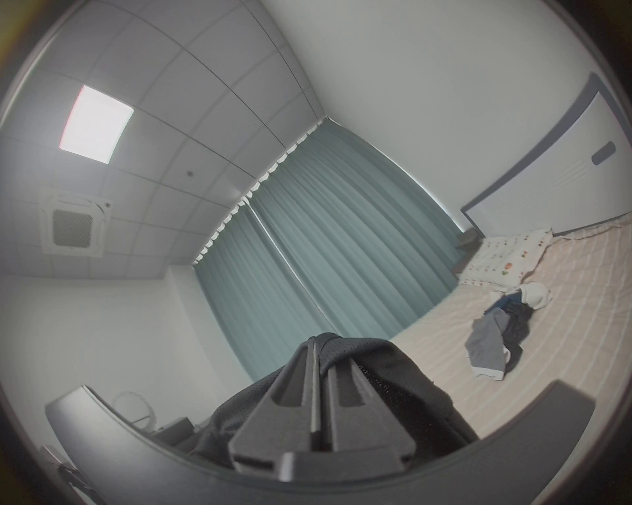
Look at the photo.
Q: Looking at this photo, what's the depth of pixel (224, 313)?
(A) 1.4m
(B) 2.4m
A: B
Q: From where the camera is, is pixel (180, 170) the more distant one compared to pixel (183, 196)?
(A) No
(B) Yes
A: A
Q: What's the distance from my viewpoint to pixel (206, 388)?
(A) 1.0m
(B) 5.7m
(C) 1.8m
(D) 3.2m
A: C
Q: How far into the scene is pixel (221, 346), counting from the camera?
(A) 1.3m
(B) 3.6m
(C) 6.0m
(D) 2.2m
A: D
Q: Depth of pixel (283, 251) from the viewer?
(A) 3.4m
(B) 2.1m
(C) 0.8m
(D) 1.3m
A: B
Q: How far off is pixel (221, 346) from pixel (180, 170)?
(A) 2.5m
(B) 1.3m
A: A
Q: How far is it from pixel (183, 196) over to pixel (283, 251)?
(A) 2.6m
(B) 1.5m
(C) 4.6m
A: B
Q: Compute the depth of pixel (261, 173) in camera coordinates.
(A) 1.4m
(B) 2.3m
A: B
